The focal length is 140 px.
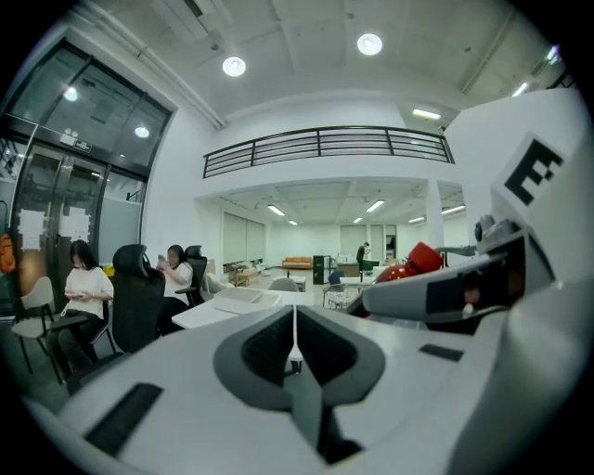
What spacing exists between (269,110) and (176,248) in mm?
3910

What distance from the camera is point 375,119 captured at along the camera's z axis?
7.849 ft

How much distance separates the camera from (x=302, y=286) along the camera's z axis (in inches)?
96.02

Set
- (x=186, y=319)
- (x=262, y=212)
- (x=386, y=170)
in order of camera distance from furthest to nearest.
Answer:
1. (x=262, y=212)
2. (x=386, y=170)
3. (x=186, y=319)

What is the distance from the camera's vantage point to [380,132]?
2283mm

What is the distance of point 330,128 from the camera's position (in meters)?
2.467

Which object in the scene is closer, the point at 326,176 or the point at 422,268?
the point at 422,268

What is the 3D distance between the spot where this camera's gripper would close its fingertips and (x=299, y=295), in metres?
0.991

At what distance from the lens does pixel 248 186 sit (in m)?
2.673

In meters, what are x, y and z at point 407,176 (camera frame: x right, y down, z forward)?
(2.037, -1.106, 2.010)

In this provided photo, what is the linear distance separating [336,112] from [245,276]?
5.228 metres

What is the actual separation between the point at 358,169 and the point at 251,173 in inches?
81.53

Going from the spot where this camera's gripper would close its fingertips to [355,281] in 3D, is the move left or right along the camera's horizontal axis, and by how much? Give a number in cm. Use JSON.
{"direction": "right", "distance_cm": 102.8}

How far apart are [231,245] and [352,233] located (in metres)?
4.736

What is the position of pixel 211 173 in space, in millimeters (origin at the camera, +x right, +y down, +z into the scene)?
(-2169, -1656, 3126)

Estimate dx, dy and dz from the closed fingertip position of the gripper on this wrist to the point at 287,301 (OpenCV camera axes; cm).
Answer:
(-6.1, 38.0, 78.2)

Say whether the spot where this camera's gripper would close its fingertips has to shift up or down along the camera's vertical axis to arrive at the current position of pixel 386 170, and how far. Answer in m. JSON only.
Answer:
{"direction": "up", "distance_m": 1.263}

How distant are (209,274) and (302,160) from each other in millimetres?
3431

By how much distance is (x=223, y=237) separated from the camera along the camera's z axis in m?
4.265

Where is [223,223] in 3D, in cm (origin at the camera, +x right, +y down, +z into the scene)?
(-225.1, -46.1, 409.8)

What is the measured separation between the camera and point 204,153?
3125 mm

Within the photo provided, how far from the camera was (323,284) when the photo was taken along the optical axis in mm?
4655

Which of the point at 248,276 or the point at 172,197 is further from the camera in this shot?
the point at 248,276

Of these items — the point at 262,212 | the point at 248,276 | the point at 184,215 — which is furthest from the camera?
the point at 262,212

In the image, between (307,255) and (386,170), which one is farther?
(307,255)

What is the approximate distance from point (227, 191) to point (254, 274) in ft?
10.268

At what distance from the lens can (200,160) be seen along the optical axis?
3051 millimetres
